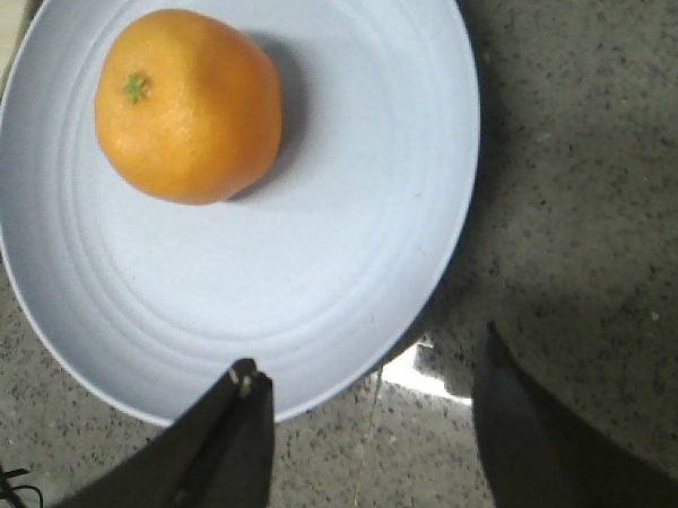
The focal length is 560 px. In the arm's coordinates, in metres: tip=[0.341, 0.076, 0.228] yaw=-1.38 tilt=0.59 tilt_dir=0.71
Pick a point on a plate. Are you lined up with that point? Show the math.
Plate: at (302, 273)
Where the gripper would land: (459, 360)
Gap right in the picture ~ -0.064 m
Gap up in the picture ~ 0.037 m
Picture right, in the arm's axes = (cos(yaw), sin(yaw)) = (cos(-1.38), sin(-1.38)) = (0.190, -0.982)
Picture up, in the arm's axes = (-sin(yaw), cos(yaw)) = (0.982, 0.190)
Move = gap right * picture right + gap up * picture up = -0.064 * (0.190, -0.982) + 0.037 * (0.982, 0.190) = (0.024, 0.070) m
Goal = tip + move = (0.341, 0.076) + (0.024, 0.070) = (0.365, 0.146) m
Distance to move = sqrt(0.024**2 + 0.070**2) = 0.074 m
Lined up (within 0.02 m)? 0.074 >= 0.02, so no
